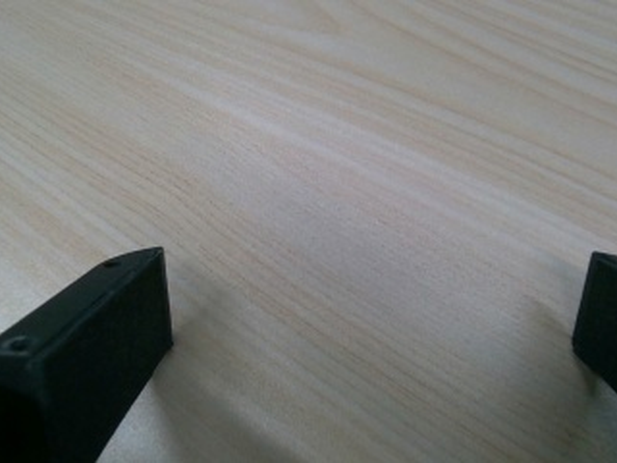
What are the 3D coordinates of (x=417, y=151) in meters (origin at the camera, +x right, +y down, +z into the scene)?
(0.032, -0.023, 0.120)

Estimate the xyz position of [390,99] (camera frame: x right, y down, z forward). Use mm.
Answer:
(26, -41, 129)

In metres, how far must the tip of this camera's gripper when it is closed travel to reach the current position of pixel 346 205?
0.02

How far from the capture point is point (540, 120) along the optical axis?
12.3 cm

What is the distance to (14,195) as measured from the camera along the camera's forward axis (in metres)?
0.12

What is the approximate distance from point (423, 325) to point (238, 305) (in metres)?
0.04

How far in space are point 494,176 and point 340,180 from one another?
0.04 meters

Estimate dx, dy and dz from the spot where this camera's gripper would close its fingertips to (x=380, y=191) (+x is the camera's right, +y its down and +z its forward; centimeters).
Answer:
(0.5, -1.9, 0.2)

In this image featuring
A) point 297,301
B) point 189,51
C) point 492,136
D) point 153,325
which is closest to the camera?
point 153,325

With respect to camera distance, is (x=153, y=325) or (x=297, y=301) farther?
(x=297, y=301)

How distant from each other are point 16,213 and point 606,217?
0.16 m

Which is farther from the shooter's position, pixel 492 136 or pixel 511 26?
pixel 511 26

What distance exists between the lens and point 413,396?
0.09 metres

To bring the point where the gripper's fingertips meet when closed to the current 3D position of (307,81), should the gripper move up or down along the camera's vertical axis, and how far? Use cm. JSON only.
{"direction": "up", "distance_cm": 5.6}

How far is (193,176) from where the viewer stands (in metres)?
0.12

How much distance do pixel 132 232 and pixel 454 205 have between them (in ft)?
0.28

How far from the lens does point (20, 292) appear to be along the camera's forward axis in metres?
0.10

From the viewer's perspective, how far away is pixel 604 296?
76 mm

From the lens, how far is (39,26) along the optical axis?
15.1 centimetres

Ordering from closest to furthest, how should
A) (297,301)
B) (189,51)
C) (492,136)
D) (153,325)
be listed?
1. (153,325)
2. (297,301)
3. (492,136)
4. (189,51)

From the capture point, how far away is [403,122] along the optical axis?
124 millimetres

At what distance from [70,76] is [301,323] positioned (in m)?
0.11

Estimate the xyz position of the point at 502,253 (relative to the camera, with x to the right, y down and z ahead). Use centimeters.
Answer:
(4.9, 0.6, 10.4)

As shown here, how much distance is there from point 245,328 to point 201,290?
0.049 feet

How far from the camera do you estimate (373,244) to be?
10.7 centimetres

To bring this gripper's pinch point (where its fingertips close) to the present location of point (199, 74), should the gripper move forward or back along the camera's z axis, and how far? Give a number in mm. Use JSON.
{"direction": "forward", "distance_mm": 25}

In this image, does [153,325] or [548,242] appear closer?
[153,325]
